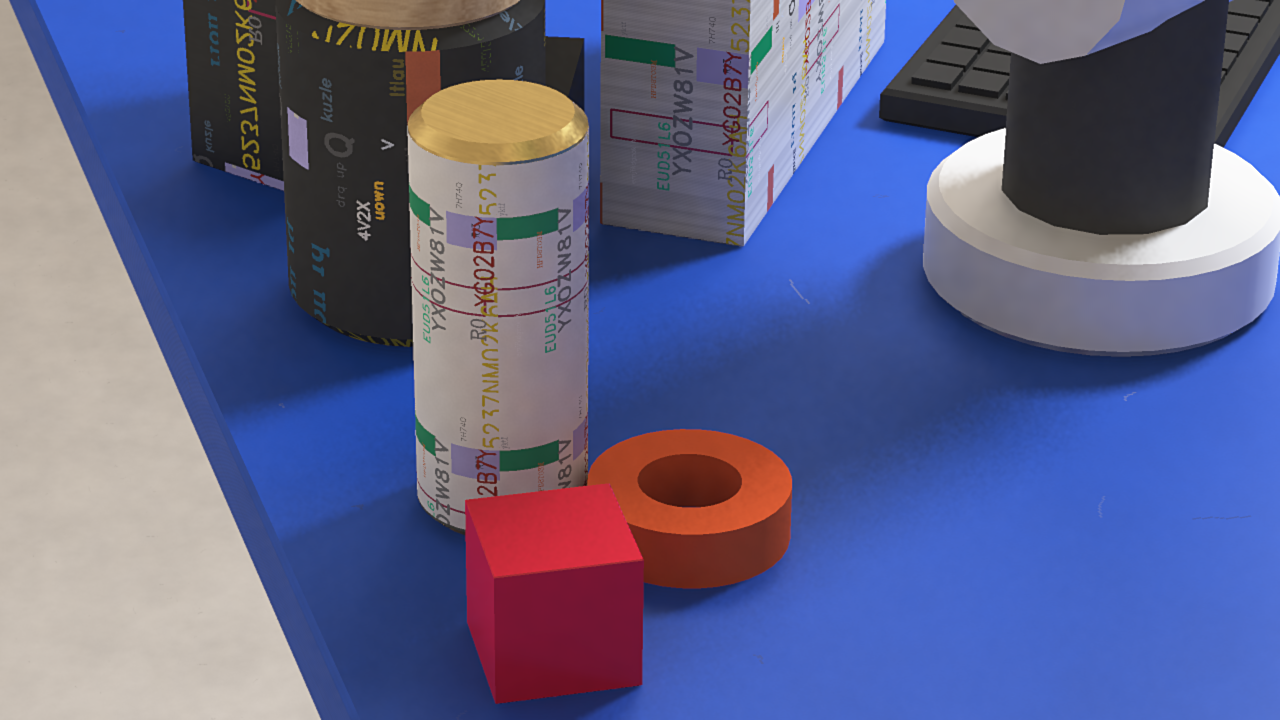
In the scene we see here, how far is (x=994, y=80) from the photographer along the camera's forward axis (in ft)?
4.175

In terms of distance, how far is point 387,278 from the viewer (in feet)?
3.597

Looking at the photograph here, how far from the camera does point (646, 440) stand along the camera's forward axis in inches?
40.29

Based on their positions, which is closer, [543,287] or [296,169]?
[543,287]

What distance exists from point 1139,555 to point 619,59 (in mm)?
281

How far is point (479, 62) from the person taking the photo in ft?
3.497

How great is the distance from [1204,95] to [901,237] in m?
0.136

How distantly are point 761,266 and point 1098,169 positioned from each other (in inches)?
5.19

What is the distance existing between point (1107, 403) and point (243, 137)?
344mm

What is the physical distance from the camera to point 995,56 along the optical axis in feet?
4.242

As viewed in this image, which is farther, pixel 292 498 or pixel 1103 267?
pixel 1103 267

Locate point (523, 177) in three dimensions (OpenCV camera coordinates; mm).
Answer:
(-33, -52, 945)

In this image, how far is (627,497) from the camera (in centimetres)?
99.3

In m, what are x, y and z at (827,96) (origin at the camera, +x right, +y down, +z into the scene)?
(0.072, -0.102, 1.267)

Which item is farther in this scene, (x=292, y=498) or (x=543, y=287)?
(x=292, y=498)

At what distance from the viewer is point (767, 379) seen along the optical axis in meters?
1.097

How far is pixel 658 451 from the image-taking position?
40.06 inches
